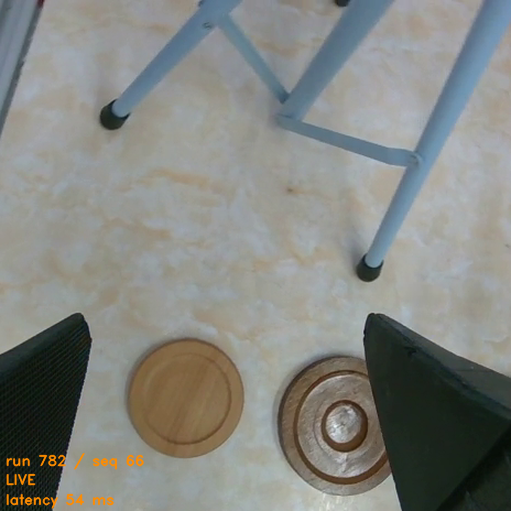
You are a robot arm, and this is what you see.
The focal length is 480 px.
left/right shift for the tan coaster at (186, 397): left: 1.2 in
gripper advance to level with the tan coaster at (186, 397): 3.1 in
